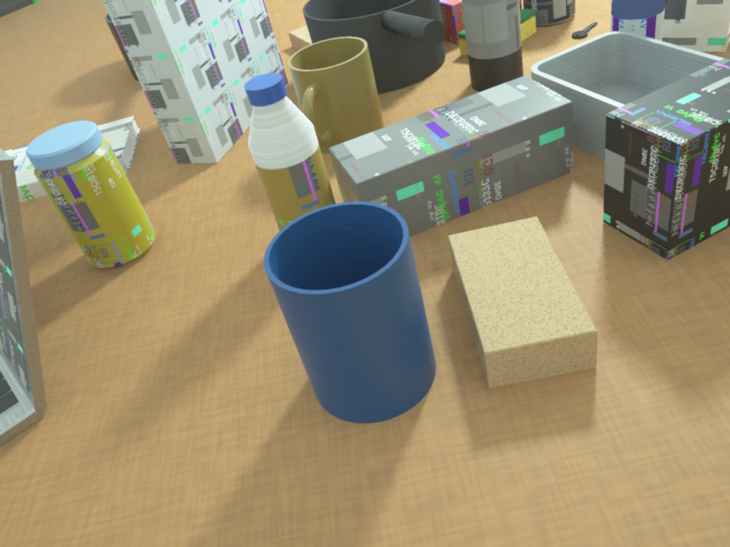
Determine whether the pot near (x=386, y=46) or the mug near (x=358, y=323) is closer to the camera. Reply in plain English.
The mug sits closer.
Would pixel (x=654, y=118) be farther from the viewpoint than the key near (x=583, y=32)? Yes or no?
No
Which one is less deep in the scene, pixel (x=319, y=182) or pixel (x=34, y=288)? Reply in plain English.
That's pixel (x=319, y=182).
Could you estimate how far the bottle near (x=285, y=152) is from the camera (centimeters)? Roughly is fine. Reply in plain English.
49 centimetres.
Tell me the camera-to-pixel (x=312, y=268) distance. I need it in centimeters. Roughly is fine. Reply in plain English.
Somewhere near 41 centimetres.
